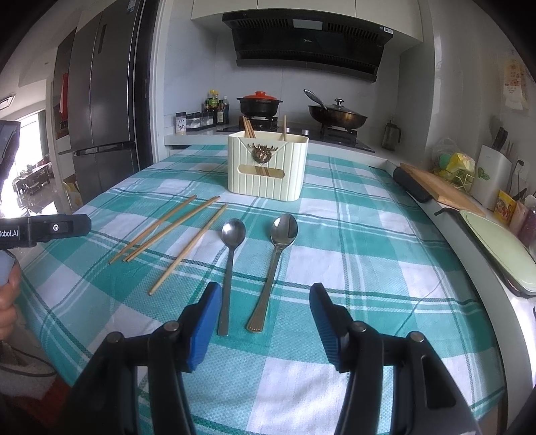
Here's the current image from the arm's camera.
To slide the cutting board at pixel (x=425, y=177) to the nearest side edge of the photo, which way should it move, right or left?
Right.
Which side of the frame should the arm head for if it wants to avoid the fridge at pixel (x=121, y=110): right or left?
Right.
